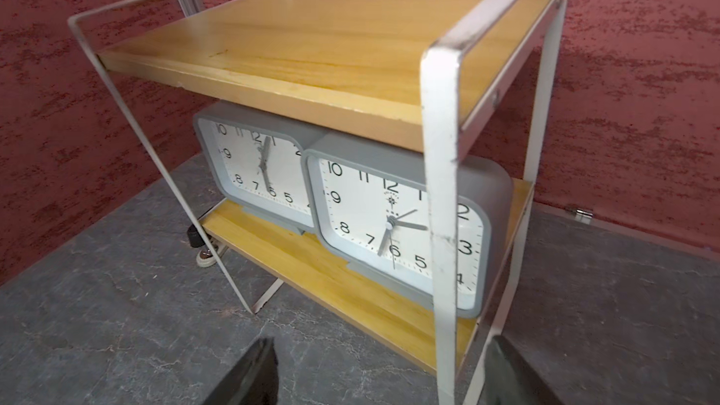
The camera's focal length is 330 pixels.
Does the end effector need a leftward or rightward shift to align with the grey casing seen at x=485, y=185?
Right.
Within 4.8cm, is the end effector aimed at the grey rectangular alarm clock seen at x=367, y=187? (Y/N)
Y.
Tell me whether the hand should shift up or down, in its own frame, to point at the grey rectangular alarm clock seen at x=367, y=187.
Down.
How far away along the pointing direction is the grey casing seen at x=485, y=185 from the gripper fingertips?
106mm.
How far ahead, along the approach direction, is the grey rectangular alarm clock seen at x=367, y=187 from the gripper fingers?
149mm.
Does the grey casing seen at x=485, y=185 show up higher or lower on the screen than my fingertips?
Higher.
